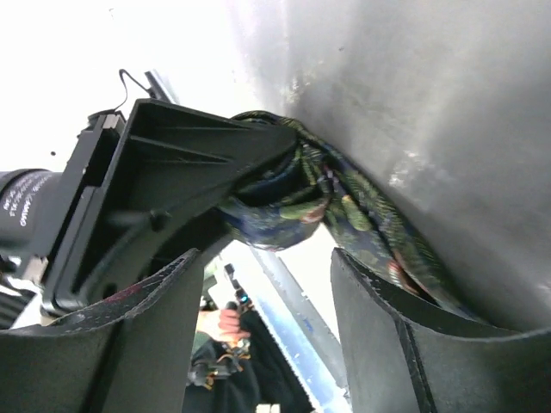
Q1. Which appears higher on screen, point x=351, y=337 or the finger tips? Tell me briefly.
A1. In the photo, the finger tips appear higher than point x=351, y=337.

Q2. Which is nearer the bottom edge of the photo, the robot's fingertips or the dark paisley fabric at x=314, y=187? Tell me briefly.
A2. The robot's fingertips are nearer the bottom of the photo than the dark paisley fabric at x=314, y=187.

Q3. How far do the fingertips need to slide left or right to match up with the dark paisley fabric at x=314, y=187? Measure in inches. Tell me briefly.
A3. 0.9 inches right, roughly.

